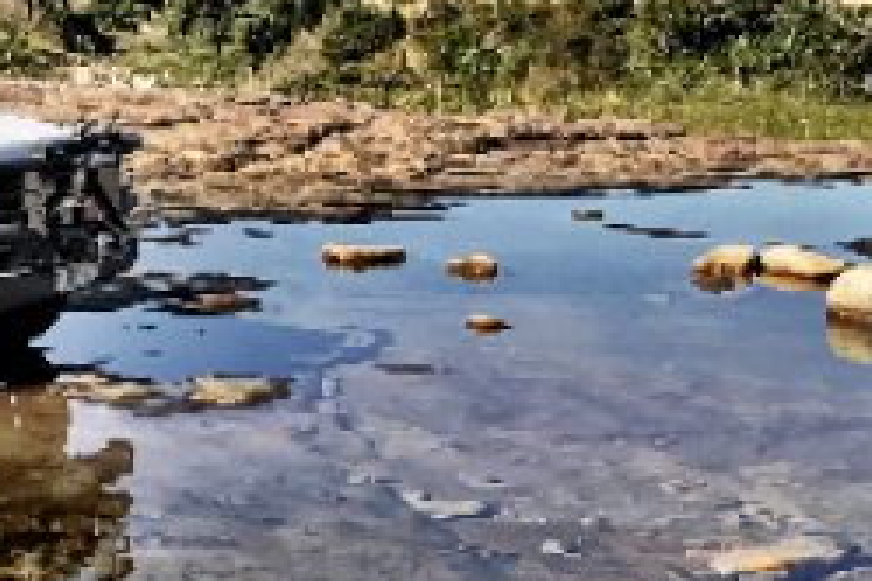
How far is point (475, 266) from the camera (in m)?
15.742
